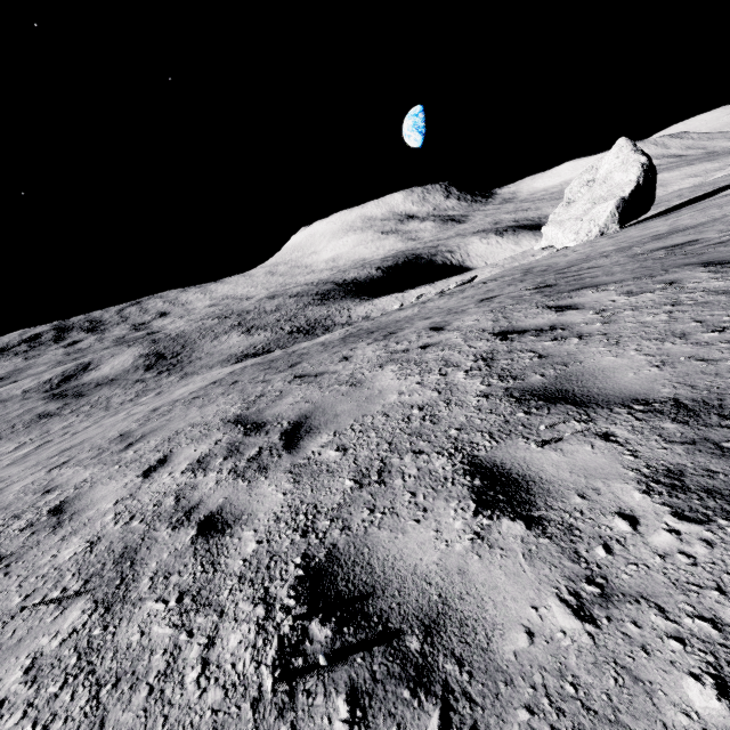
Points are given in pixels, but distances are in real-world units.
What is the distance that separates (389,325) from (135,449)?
9.64 m

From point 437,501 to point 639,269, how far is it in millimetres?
6444

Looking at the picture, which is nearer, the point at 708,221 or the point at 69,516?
the point at 69,516

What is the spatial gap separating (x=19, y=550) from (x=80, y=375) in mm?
92635

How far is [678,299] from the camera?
13.4 ft

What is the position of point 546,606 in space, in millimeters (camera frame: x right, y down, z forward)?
(677, 897, 1357)

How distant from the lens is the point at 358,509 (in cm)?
225

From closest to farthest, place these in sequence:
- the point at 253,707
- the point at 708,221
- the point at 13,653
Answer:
the point at 253,707 → the point at 13,653 → the point at 708,221

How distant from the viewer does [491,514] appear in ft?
6.16

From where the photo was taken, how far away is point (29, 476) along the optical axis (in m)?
7.02

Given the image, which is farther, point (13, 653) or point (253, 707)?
point (13, 653)

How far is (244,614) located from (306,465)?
4.47 feet

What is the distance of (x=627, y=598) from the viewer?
130cm

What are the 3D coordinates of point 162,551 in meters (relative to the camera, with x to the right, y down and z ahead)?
(-1.40, 1.29, 2.52)

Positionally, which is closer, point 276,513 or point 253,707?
point 253,707

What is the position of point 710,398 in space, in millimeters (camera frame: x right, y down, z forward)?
(2101, 205, 2223)

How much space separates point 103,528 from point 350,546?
2.61 meters

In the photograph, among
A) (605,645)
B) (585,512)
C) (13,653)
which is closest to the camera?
(605,645)

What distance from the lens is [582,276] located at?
7914 millimetres

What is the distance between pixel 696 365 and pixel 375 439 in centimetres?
243

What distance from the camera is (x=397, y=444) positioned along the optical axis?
9.53 feet

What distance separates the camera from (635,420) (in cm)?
225

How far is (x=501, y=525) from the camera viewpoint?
70.6 inches
